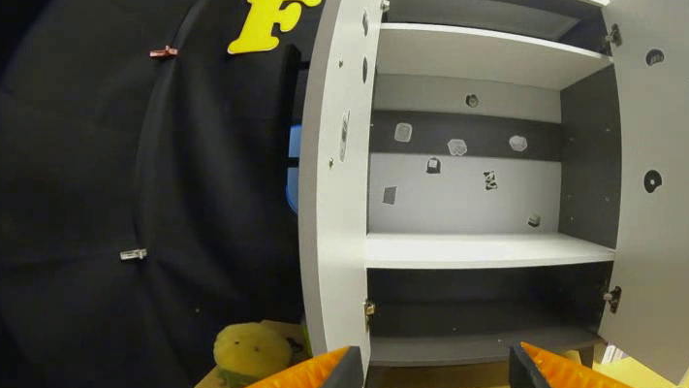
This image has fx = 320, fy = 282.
Q: How far does the point at (577, 277) sit from the yellow-green plush toy at pixel (250, 348)? No need to be exact.
A: 705 mm
Q: Please verify whether the lens is less than 1000 mm from the white shoe cabinet at pixel (485, 249).
A: Yep
Q: Given the point at (670, 137) and the yellow-green plush toy at pixel (250, 348), return the one farther from the camera.
A: The yellow-green plush toy at pixel (250, 348)
Q: closer one? the point at (349, 145) / the point at (212, 298)
A: The point at (349, 145)
Q: Measure the straight-line distance from the point at (349, 145) to the point at (265, 296). No need to be exact.
A: 723 mm
Q: From the camera, how far is the point at (265, 296)? No need to be exact.
A: 874 mm
